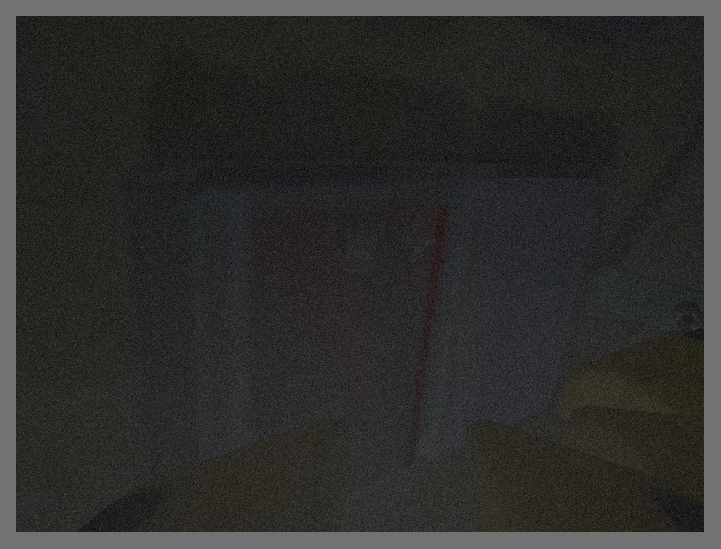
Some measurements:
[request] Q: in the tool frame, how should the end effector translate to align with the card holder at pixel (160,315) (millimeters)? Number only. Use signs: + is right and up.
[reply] [-49, 18]
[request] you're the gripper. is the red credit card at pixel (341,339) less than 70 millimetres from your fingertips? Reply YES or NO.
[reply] YES.
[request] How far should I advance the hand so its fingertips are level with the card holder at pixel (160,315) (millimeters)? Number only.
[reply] 7
